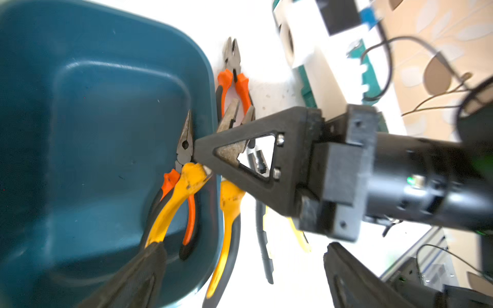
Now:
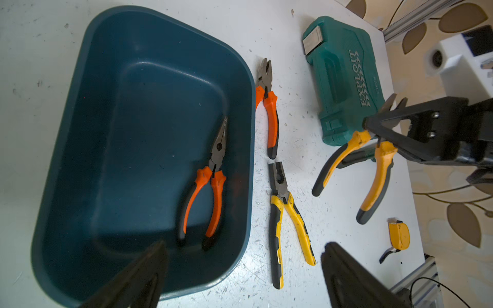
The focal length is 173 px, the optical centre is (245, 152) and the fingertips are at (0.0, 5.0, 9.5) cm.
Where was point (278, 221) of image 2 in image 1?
[264, 213]
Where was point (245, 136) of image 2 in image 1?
[210, 128]
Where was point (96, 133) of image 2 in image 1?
[29, 153]
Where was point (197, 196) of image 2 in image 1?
[166, 203]
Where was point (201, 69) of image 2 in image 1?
[153, 60]
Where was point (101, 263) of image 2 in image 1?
[60, 295]
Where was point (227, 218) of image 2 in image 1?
[203, 221]
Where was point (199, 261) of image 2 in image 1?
[175, 273]
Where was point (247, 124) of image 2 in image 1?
[210, 115]
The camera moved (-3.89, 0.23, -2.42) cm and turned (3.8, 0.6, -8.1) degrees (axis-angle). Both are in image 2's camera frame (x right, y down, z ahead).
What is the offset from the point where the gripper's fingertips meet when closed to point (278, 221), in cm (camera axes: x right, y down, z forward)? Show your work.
Match in image 1: (264, 213)
Lens distortion: small
With the camera's turn undone = (264, 213) rotated by (-3.8, -0.6, 8.1) degrees = (253, 228)
Shift in x = 253 - 278 = -25 px
Pixels from centre = 253 - 245 = 8 px
Depth = (focal length · move right - pixels from centre · move ahead) / shift = (173 · (-3.89) - 8 · (-2.42)) / (-25) = (-672.97 - (-19.36)) / (-25) = -653.61 / (-25) = 26.1 cm
Right of the camera ≈ 5.0 cm
Down from the camera ≈ 9.8 cm
Offset = (right, down, depth) - fingertips = (5.0, 9.8, 26.1) - (0.0, 5.0, 9.5) = (5.0, 4.8, 16.6) cm
If I closed now, would that point be between the fingertips? no
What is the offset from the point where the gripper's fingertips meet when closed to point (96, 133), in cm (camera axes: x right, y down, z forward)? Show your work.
Match in image 1: (29, 153)
Lens distortion: small
With the camera's turn undone = (29, 153) rotated by (-3.8, -0.6, 8.1) degrees = (26, 134)
Shift in x = 26 - 96 = -70 px
Pixels from centre = 26 - 245 = -219 px
Depth = (focal length · move right - pixels from centre · move ahead) / shift = (173 · (-3.89) - (-219) · (-2.42)) / (-70) = (-672.97 - 529.98) / (-70) = -1202.95 / (-70) = 17.2 cm
Right of the camera = (x - centre x) · depth / focal length = (96 - 245) · 17.2 / 173 = -14.8 cm
Down from the camera = (y - centre y) · depth / focal length = (133 - 152) · 17.2 / 173 = -1.9 cm
Offset = (right, down, depth) - fingertips = (-14.8, -1.9, 17.2) - (0.0, 5.0, 9.5) = (-14.8, -6.9, 7.7) cm
If I closed now, would that point be between the fingertips? no
